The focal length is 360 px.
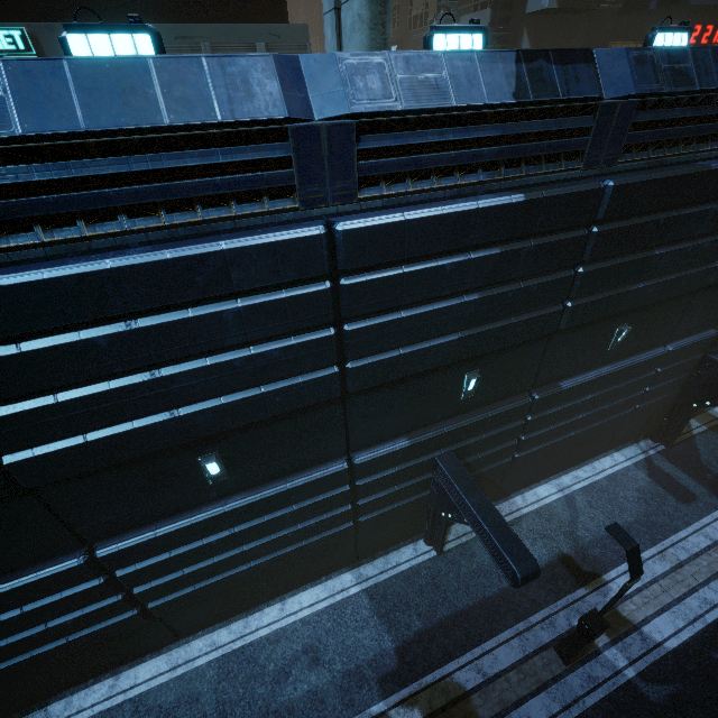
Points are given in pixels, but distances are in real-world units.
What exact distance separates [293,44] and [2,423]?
1510cm

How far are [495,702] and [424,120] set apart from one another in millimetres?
14191

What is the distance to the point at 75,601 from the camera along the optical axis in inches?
323

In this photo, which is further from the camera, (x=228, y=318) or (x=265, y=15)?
(x=265, y=15)

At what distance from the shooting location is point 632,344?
1183cm

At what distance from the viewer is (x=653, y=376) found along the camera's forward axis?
44.2ft

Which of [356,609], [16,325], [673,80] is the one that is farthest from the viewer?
[356,609]

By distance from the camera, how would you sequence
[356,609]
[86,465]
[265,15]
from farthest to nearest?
[265,15], [356,609], [86,465]

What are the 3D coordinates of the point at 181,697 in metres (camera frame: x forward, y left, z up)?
(10.23, 5.07, -9.64)

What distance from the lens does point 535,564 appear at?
810 cm

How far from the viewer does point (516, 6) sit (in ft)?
54.6

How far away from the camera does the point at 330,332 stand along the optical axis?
22.4 ft

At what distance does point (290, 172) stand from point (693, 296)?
44.1ft

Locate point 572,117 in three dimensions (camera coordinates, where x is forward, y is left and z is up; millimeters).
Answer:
(6801, -4049, 4580)

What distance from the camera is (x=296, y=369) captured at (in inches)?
274

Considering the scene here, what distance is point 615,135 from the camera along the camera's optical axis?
7.30 m

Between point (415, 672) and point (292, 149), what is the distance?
532 inches

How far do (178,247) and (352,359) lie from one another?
3.78 metres

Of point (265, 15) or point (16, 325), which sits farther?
point (265, 15)

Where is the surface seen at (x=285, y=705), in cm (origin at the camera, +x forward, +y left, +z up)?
(1001, 205, -965)

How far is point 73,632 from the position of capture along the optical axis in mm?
8750

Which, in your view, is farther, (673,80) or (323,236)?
(673,80)

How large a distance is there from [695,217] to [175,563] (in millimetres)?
15540
